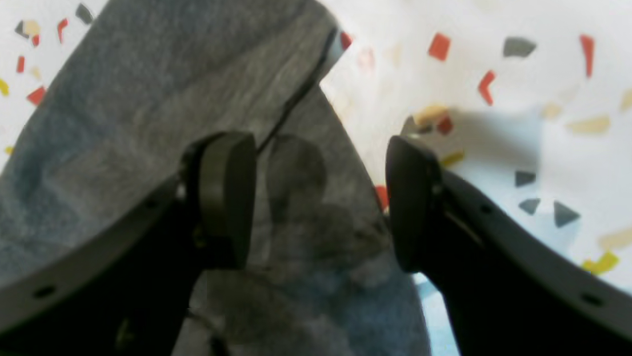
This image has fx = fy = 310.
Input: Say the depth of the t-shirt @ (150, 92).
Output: around 13.0cm
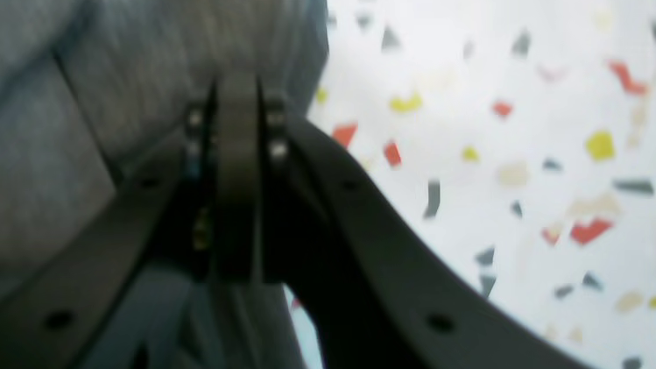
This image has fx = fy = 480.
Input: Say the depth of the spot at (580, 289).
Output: around 20.0cm
